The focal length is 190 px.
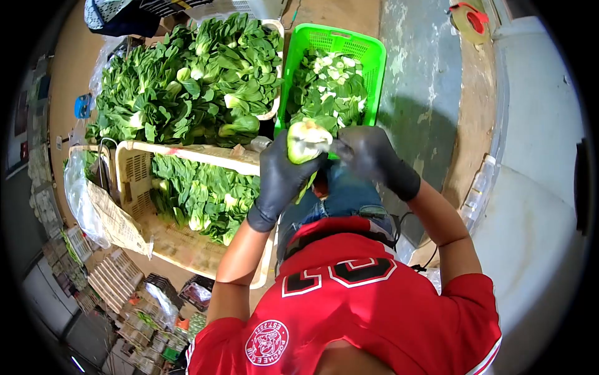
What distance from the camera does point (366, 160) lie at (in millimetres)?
260

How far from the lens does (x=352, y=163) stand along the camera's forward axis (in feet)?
0.896

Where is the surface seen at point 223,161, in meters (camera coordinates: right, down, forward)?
(-0.191, -0.067, 0.468)

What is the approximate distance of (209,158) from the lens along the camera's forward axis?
473mm

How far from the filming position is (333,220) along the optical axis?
1.265 ft

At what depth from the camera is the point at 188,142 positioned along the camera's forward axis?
2.052 ft

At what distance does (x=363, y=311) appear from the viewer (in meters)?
0.164

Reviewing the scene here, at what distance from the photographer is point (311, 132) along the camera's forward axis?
0.781 ft

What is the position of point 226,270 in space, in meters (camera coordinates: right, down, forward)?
(-0.128, 0.150, 0.307)

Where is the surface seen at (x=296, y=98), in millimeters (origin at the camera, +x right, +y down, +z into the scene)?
(-3, -474, 945)

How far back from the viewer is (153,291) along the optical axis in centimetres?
171.1

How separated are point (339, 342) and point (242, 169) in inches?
16.67

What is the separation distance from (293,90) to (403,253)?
90.8 cm

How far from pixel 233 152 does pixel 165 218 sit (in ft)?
2.041

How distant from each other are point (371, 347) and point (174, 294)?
2790mm

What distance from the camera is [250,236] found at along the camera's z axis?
29.2cm
